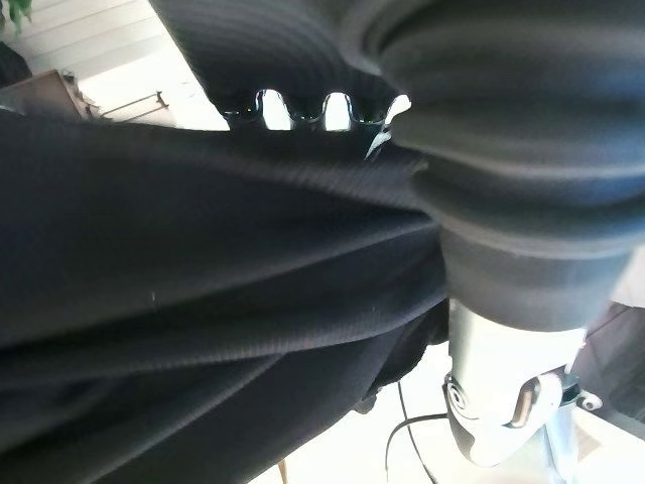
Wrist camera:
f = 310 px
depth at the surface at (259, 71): 7 centimeters
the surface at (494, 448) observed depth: 13 centimeters
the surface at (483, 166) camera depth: 9 centimeters
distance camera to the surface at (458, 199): 6 centimeters
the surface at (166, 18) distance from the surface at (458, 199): 7 centimeters
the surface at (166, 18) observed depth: 6 centimeters
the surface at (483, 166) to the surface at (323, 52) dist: 6 centimeters
